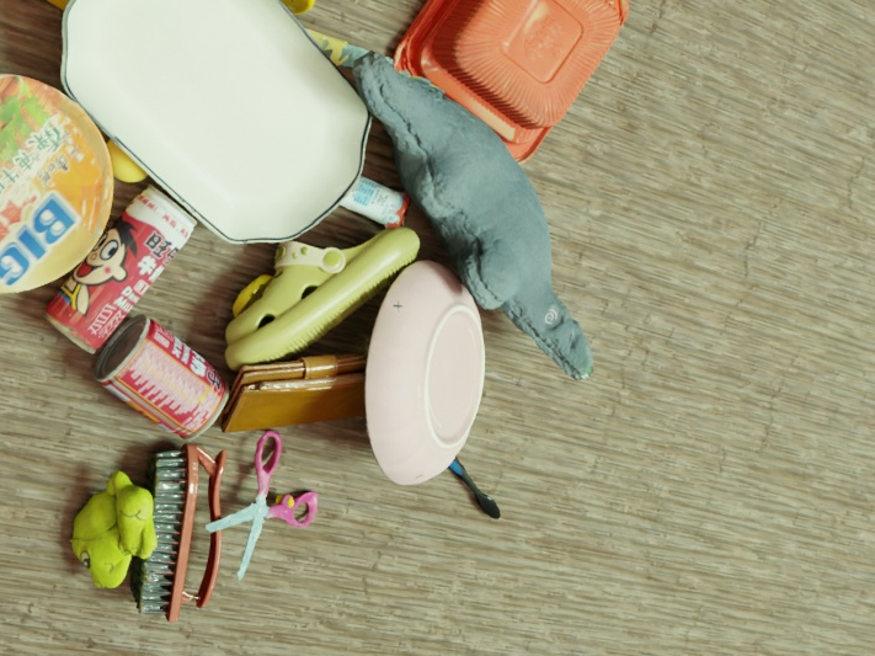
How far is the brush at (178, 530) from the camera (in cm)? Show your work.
Edges: (199, 446), (165, 617)
Actual span parallel to the image plane ≈ 14.8 cm
Apparent span = √((199 − 165)² + (617 − 446)²) = 174 px
Focal length ≈ 1130 px
Depth = focal length × actual span ÷ apparent span = 1130 × 14.8 ÷ 174 = 96.1 cm
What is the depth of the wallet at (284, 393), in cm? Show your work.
Edges: (222, 412), (364, 394)
Actual span parallel to the image plane ≈ 12.0 cm
Apparent span = √((364 − 222)² + (412 − 394)²) = 143 px
Depth = focal length × actual span ÷ apparent span = 1130 × 12.0 ÷ 143 = 94.8 cm
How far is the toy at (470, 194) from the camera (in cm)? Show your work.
Edges: (387, 57), (581, 378)
Actual span parallel to the image plane ≈ 31.4 cm
Apparent span = √((581 − 387)² + (378 − 57)²) = 375 px
Depth = focal length × actual span ÷ apparent span = 1130 × 31.4 ÷ 375 = 94.6 cm
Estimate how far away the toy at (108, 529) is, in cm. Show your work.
Edges: (151, 494), (83, 563)
Actual span parallel to the image plane ≈ 8.0 cm
Apparent span = √((151 − 83)² + (563 − 494)²) = 97 px
Depth = focal length × actual span ÷ apparent span = 1130 × 8.0 ÷ 97 = 93.2 cm
